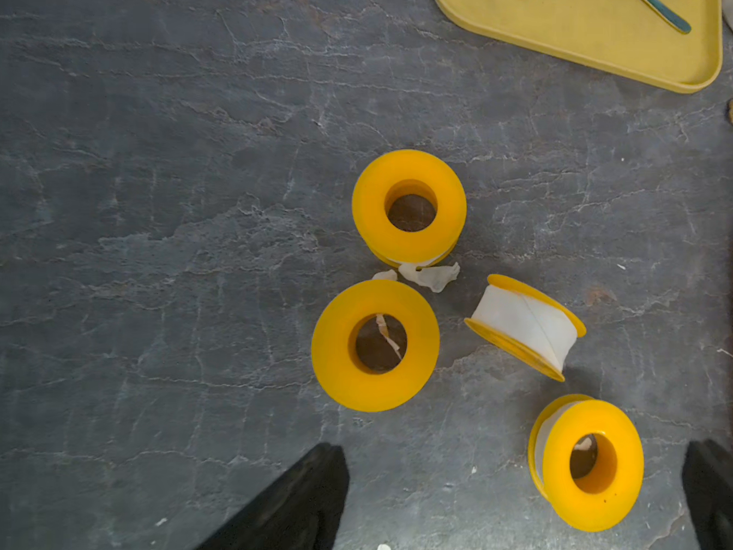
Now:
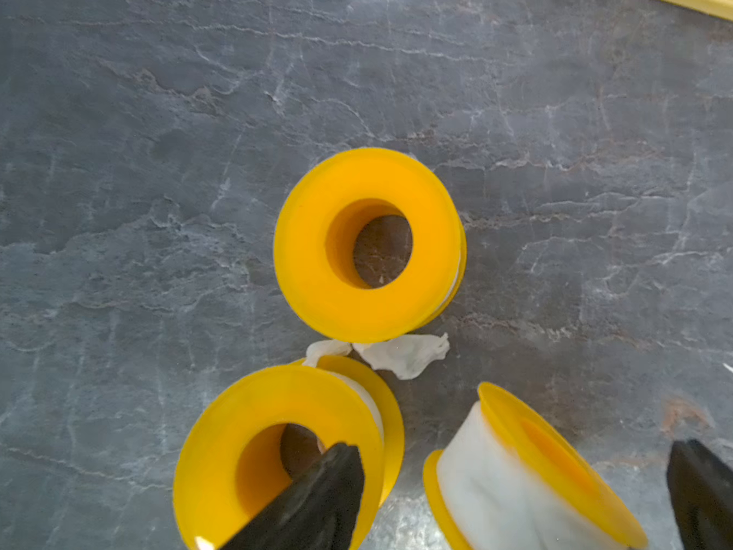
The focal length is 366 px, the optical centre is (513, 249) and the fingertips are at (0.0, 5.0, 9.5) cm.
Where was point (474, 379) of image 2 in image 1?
[476, 289]
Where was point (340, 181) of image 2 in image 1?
[389, 170]
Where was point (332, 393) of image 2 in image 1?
[403, 292]
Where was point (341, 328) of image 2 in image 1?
[402, 256]
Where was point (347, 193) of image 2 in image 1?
[394, 177]
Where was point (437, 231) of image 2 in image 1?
[451, 196]
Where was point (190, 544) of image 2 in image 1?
[327, 390]
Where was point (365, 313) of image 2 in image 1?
[415, 246]
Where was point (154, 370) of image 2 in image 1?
[256, 310]
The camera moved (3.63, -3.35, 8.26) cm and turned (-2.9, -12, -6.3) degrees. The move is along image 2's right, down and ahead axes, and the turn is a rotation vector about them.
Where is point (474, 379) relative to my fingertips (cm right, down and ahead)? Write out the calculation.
Match in image 1: (476, 289)
Lens distortion: small
With the camera's turn undone = (476, 289) rotated by (2.9, 12, 6.3) degrees = (550, 270)
Disparity in y = 270 - 379 = -109 px
Pixels from centre = 270 - 249 = 21 px
Depth = (focal length * move down - pixels from centre * move ahead) / disparity = (366 * (-3.35) - 21 * 8.26) / (-109) = (-1226.1 - 173.46) / (-109) = -1399.56 / (-109) = 12.8 cm
Right of the camera ~ -1.4 cm
Down from the camera ~ 4.3 cm
Offset = (right, down, depth) - fingertips = (-1.4, 4.3, 12.8) - (0.0, 5.0, 9.5) = (-1.4, -0.7, 3.3) cm
Between the fingers? no
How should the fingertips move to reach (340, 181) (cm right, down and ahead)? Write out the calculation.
Match in image 1: (389, 170)
Lens distortion: small
With the camera's turn undone = (389, 170) rotated by (2.9, 12, 6.3) degrees = (479, 146)
Disparity in x = 479 - 340 = 139 px
Pixels from centre = 479 - 513 = -34 px
Depth = (focal length * move right - pixels from centre * move ahead) / disparity = (366 * 3.63 - (-34) * 8.26) / 139 = (1328.58 - (-280.84)) / 139 = 1609.42 / 139 = 11.6 cm
Right of the camera ~ -5.5 cm
Down from the camera ~ -2.0 cm
Offset = (right, down, depth) - fingertips = (-5.5, -2.0, 11.6) - (0.0, 5.0, 9.5) = (-5.5, -7.0, 2.1) cm
Between the fingers? no
